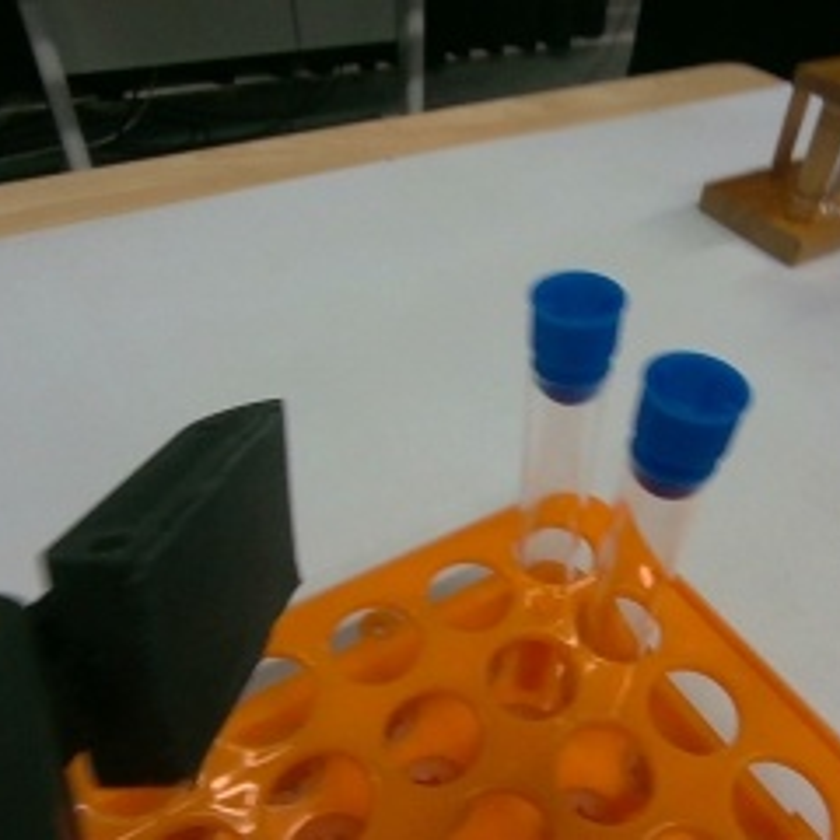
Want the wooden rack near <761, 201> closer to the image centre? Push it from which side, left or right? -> right
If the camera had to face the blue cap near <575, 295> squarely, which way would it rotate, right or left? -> right
